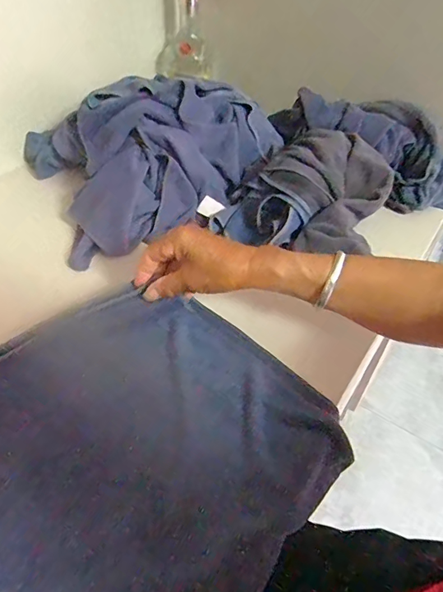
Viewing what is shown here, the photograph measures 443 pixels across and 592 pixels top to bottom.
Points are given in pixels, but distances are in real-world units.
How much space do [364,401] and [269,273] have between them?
106.4 centimetres

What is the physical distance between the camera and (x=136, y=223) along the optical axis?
0.537m

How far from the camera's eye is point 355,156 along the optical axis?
55.9 cm

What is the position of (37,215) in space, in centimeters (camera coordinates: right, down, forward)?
(-24.8, -10.8, 58.0)

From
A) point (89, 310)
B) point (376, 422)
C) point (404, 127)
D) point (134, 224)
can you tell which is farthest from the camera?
point (376, 422)

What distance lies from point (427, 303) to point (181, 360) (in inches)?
8.99

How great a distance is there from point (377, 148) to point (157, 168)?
0.330m

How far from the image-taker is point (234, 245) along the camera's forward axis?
0.419 m

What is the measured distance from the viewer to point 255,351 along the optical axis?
0.431 metres

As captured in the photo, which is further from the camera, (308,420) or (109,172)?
(109,172)

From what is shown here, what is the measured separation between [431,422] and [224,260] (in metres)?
1.152

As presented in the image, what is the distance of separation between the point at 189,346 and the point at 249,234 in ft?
0.636

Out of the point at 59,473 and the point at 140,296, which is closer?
the point at 59,473

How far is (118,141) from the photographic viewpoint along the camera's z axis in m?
0.543

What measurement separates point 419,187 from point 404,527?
844mm

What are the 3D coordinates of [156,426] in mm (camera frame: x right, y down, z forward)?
(-58, 115, 381)

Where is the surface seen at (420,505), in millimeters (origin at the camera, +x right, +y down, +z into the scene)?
(500, 526, 1082)

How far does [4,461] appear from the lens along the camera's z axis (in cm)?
34.2

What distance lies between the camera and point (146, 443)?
0.372 metres

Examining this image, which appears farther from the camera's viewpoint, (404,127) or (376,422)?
(376,422)

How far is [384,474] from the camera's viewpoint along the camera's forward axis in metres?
1.139

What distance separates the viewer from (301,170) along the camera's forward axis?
0.534 m

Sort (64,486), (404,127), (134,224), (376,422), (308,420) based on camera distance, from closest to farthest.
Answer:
1. (64,486)
2. (308,420)
3. (134,224)
4. (404,127)
5. (376,422)
